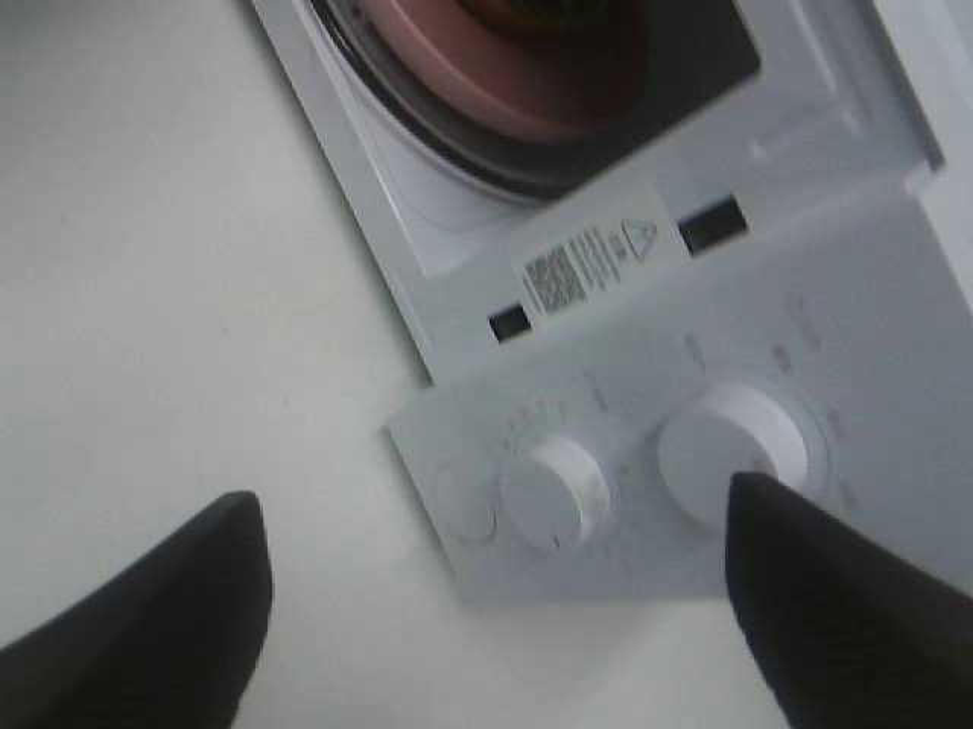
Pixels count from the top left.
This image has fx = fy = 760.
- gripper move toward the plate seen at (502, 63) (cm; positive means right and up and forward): 1.4, 6.4, 29.7
